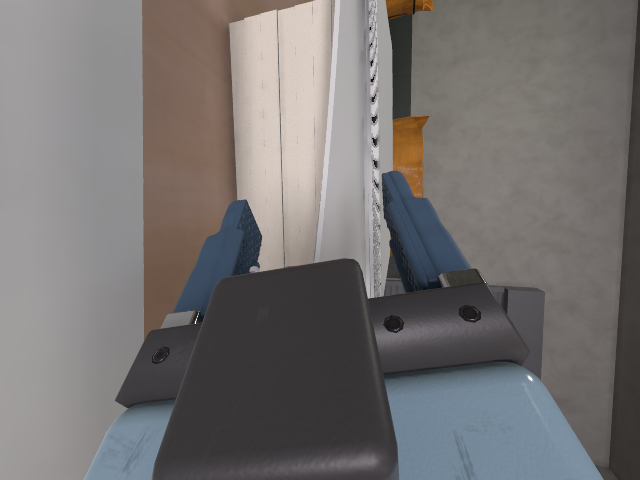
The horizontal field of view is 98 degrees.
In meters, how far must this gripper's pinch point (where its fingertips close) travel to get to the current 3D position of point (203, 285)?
0.077

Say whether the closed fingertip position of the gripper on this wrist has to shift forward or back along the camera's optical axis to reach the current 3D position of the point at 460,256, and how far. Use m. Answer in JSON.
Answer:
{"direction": "back", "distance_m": 0.066}

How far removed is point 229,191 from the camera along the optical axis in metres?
0.345

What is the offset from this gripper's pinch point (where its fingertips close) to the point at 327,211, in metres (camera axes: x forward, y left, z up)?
(0.070, -0.008, 0.005)

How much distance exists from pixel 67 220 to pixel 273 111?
0.234 meters

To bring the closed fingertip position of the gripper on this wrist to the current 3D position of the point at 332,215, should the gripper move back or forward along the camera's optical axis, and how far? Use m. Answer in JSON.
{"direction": "forward", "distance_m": 0.079}

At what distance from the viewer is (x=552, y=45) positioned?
2.794 meters

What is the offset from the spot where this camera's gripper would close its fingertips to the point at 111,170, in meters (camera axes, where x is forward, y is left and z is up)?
(0.049, 0.153, 0.033)

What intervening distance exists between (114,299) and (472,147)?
139.54 inches

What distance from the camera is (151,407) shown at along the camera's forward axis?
6.3 cm

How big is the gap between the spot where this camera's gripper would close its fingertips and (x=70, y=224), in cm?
16.3

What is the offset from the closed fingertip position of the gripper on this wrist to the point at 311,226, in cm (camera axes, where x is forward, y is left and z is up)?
(17.7, 0.9, -0.2)

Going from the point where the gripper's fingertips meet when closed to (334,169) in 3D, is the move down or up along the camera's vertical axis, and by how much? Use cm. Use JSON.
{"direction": "up", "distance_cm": 4.0}

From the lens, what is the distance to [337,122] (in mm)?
230

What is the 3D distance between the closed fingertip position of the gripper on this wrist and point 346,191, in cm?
11.0

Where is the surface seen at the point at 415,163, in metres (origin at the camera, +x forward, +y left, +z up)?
(1.341, -0.461, 0.369)

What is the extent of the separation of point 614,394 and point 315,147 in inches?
165.51

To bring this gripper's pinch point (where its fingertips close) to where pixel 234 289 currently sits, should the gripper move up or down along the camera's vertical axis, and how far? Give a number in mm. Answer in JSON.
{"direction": "down", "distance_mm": 28}

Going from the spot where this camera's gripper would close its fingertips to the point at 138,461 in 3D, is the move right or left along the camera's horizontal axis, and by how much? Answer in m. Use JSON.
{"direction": "left", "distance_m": 0.034}

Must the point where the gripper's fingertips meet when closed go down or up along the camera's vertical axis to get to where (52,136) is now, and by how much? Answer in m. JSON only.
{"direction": "up", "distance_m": 0.045}
